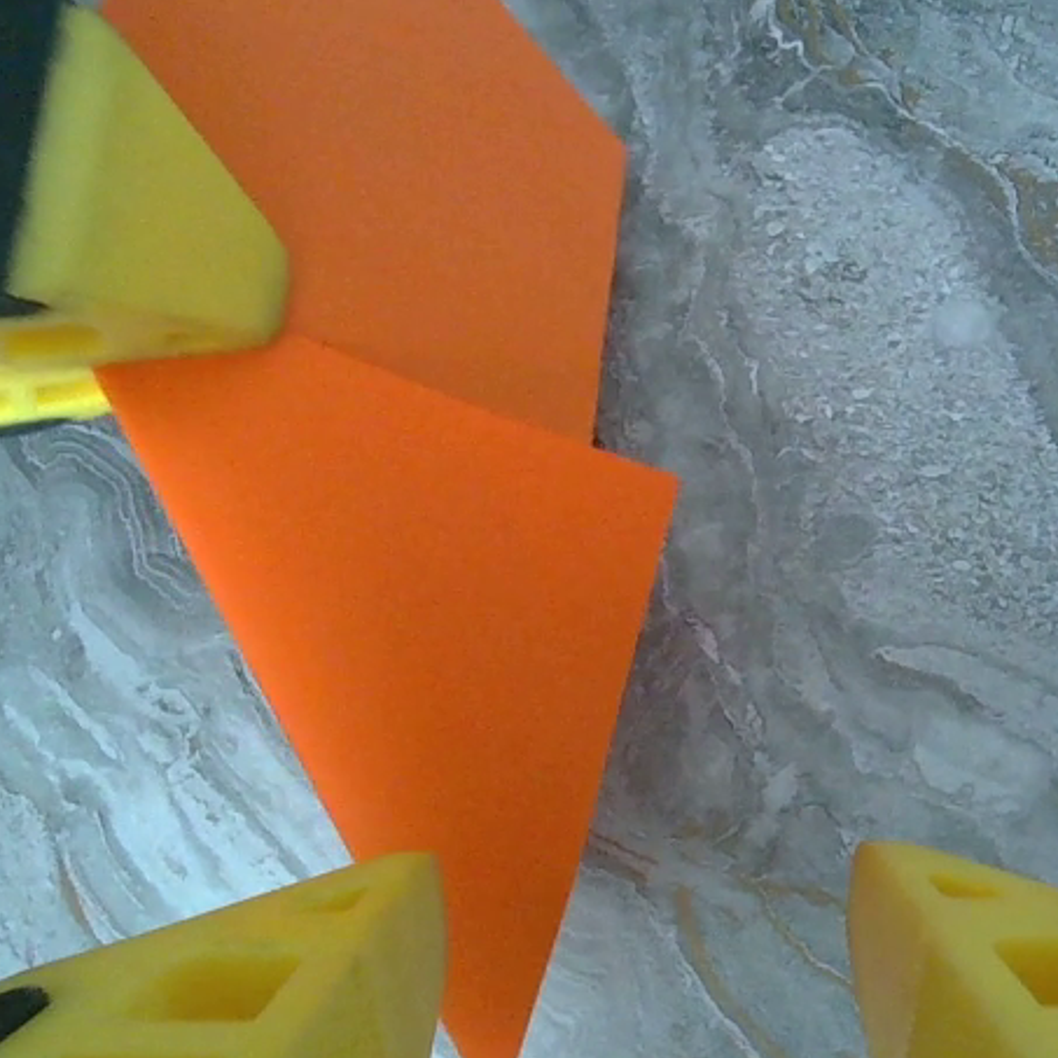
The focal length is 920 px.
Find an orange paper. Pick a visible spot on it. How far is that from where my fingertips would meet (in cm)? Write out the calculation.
Where the fingertips would meet: pixel (648, 893), depth ≈ 9.3 cm
Orange paper: pixel (426, 564), depth ≈ 13.2 cm
Forward = object depth - fingertip depth = 13.2 - 9.3 = 3.9 cm
Right of the fingertips ≈ -3.2 cm
Down from the fingertips ≈ -3.3 cm
Straight-line distance = √(forward² + right² + down²) = √(3.9² + (-3.2)² + (-3.3)²) = 6.0 cm
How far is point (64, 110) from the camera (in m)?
0.097
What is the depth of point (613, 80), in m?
0.227
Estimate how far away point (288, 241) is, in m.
0.134
